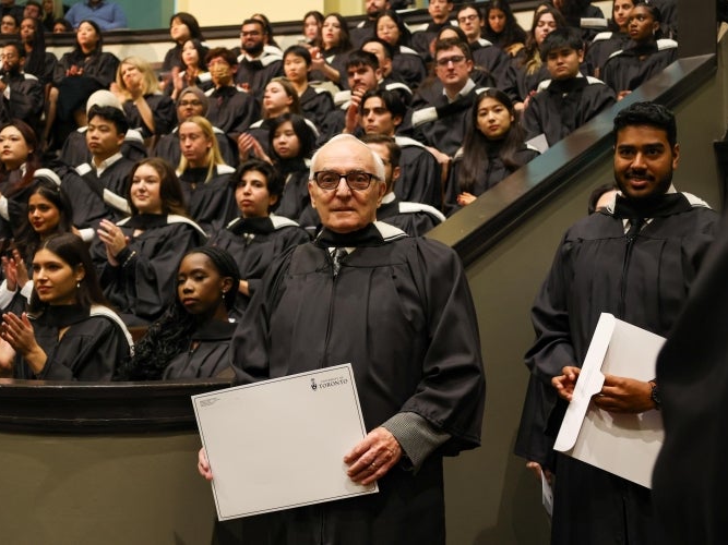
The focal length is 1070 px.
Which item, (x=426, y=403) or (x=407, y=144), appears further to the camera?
(x=407, y=144)

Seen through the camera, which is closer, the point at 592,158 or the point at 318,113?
the point at 592,158

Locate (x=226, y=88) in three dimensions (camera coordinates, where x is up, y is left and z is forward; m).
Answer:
(1.68, 1.25, 9.73)

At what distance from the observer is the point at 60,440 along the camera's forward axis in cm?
325

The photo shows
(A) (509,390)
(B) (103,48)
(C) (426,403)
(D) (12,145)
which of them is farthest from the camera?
(B) (103,48)

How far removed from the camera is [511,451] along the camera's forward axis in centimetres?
376

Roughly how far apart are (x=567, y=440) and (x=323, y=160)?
980 mm

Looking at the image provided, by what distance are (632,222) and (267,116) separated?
5.37 metres

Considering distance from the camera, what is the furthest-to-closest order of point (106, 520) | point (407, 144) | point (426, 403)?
point (407, 144) → point (106, 520) → point (426, 403)

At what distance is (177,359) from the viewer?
4.18 meters

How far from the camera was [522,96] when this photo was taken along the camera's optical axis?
27.1 ft

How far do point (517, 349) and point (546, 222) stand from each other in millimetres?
539

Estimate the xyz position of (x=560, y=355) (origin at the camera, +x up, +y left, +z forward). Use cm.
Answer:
(-24, -56, 303)

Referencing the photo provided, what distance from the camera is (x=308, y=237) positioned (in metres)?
6.09

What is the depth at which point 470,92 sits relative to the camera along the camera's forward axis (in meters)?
7.40

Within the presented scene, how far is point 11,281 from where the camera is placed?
19.1 ft

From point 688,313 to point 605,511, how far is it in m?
1.82

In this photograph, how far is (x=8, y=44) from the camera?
1192cm

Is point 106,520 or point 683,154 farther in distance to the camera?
point 683,154

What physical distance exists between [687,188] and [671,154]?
1812 millimetres

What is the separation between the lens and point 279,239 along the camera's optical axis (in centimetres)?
611

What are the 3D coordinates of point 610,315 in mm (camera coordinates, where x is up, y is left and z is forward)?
(-112, -642, 2774)

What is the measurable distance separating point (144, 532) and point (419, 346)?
1.08 metres
